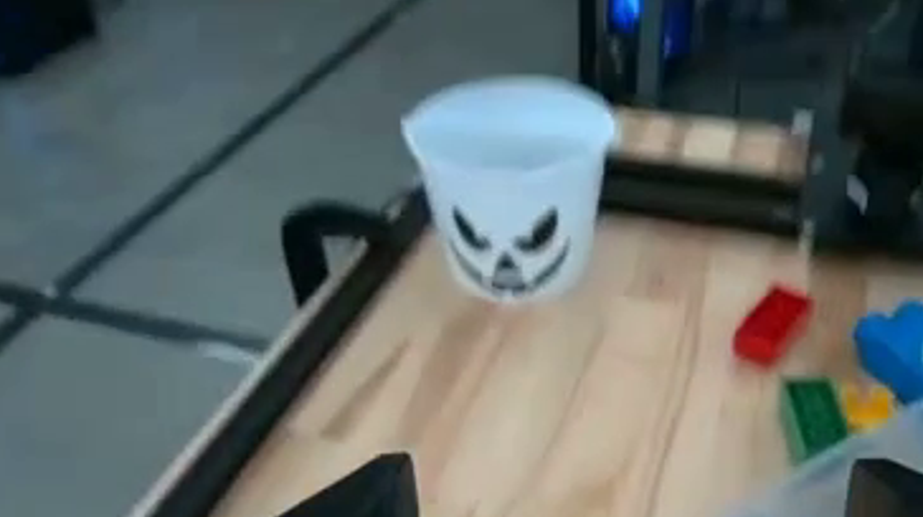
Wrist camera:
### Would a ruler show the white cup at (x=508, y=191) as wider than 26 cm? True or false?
false

